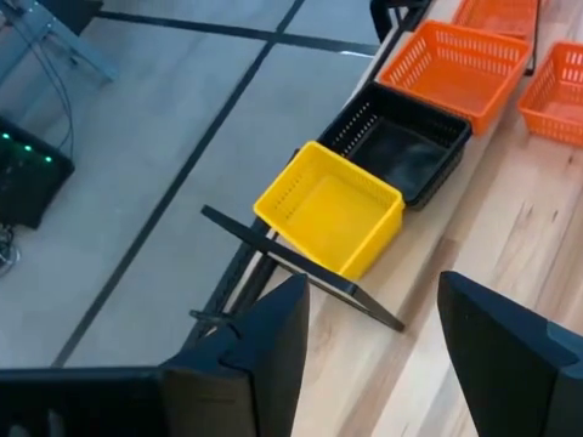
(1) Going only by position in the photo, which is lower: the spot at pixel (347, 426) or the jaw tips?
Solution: the spot at pixel (347, 426)
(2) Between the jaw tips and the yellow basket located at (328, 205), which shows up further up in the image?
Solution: the yellow basket located at (328, 205)
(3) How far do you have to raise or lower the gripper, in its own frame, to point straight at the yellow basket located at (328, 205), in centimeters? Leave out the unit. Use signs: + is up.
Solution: -9.7
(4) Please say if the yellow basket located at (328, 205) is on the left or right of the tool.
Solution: left
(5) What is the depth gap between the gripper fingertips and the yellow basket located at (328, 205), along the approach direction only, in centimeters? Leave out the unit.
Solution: 38.8
